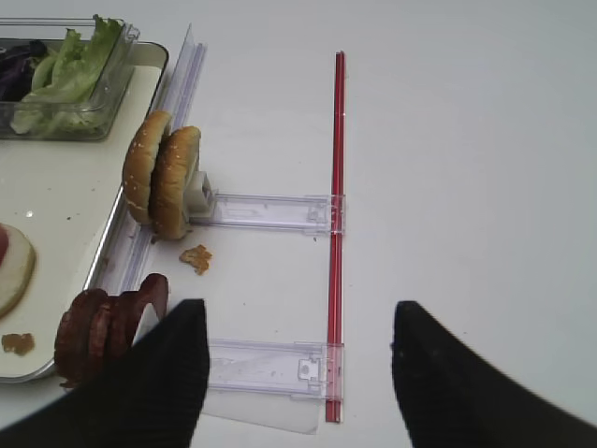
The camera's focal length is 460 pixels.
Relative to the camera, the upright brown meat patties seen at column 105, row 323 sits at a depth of 0.288m.
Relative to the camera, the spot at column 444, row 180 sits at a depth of 0.423m.
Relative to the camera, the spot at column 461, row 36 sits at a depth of 0.542m.
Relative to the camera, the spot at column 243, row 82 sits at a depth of 0.498m.
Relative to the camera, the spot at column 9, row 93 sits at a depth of 0.448m.
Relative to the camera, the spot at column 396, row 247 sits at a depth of 0.384m.
